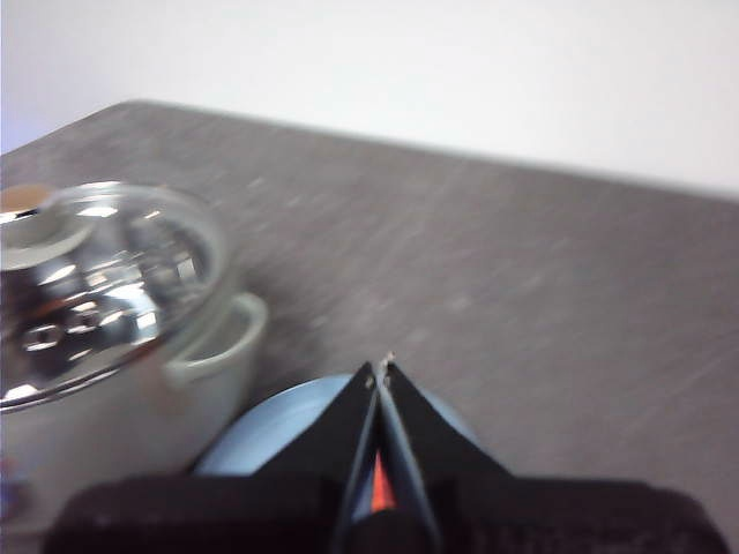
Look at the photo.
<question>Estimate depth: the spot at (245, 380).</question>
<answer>389 millimetres</answer>
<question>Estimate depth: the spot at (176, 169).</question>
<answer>771 millimetres</answer>
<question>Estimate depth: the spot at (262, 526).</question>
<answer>53 millimetres</answer>
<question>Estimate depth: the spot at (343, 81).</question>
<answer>815 millimetres</answer>
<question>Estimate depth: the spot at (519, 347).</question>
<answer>476 millimetres</answer>
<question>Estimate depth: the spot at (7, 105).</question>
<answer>1134 millimetres</answer>
